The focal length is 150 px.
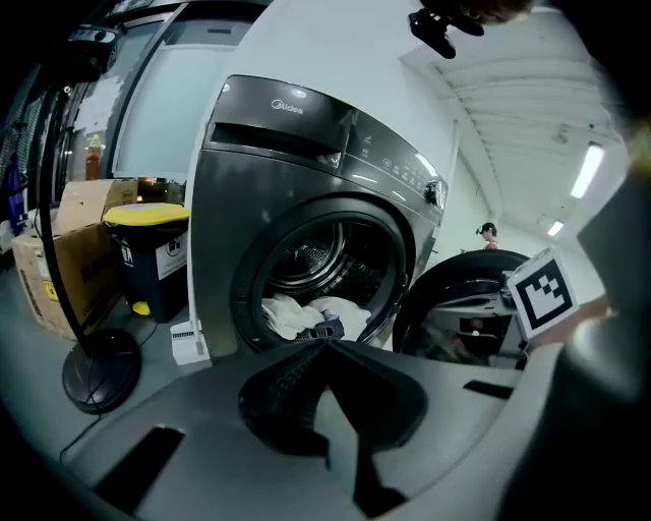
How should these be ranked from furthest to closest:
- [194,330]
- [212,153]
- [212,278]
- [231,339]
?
[194,330], [231,339], [212,278], [212,153]

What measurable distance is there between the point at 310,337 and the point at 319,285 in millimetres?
432

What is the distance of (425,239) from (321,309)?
383mm

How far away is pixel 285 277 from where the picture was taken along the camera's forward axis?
0.776 meters

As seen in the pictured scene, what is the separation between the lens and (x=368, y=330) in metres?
0.455

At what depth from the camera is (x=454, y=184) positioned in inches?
67.78

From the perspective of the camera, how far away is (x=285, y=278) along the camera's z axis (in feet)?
2.546

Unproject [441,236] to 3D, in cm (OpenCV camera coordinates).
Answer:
(174.1, -37.0, 193.8)

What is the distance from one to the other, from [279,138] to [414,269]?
44.7 cm

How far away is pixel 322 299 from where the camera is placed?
1.723 ft

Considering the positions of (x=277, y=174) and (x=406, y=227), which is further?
(x=406, y=227)

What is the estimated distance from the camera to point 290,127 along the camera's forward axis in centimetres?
17.4

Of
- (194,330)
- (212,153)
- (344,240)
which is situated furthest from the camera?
(344,240)

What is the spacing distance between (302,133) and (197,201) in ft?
0.586

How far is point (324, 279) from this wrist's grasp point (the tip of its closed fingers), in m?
0.725

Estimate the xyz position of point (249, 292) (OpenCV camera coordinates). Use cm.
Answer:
(-13.7, 5.7, 26.1)

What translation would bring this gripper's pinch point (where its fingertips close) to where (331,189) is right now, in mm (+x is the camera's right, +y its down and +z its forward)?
(2, -166, 117)

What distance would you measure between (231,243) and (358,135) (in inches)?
10.53

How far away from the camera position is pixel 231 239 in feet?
0.683

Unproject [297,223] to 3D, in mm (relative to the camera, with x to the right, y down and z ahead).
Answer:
(-43, -61, 238)

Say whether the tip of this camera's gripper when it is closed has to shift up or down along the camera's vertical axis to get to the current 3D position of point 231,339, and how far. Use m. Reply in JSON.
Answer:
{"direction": "down", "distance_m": 0.112}

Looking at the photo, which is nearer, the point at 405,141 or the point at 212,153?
the point at 212,153

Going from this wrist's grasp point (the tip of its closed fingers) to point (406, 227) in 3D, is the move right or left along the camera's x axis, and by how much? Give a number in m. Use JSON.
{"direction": "right", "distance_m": 0.185}

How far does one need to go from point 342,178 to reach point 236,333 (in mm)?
354

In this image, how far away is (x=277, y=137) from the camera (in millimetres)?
181

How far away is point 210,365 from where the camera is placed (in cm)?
47.4
